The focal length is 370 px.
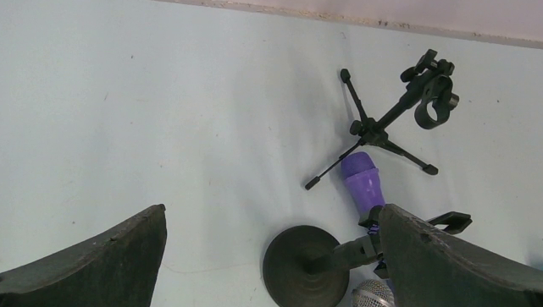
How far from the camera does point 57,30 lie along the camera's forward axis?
0.501 metres

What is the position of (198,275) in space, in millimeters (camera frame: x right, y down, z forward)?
(-85, 142, 420)

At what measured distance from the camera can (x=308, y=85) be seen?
1.856 ft

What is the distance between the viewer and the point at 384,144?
0.529 m

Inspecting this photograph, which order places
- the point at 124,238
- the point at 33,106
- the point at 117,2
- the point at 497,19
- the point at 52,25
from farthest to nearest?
the point at 497,19 → the point at 117,2 → the point at 52,25 → the point at 33,106 → the point at 124,238

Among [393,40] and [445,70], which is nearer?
[445,70]

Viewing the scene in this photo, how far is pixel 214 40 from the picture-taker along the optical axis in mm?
558

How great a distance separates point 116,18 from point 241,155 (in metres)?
0.271

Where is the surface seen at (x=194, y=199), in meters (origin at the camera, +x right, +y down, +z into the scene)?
(-0.096, 0.057, 0.454)

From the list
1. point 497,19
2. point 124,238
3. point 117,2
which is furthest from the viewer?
point 497,19

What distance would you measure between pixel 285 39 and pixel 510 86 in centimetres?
44.2

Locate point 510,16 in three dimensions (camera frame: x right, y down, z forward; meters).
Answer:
(0.460, -0.264, 0.698)

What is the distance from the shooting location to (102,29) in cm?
51.9

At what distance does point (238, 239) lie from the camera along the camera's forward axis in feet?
1.466

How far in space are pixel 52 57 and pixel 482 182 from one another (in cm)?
65.7

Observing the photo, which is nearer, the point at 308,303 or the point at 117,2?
the point at 308,303

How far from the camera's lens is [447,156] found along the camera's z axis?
579mm

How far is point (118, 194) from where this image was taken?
1.424 feet

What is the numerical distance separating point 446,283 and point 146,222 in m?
0.095

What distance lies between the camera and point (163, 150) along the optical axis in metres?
0.469

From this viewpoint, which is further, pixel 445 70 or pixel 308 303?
pixel 308 303

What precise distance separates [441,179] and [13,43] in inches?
24.87

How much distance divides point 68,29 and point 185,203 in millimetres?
295
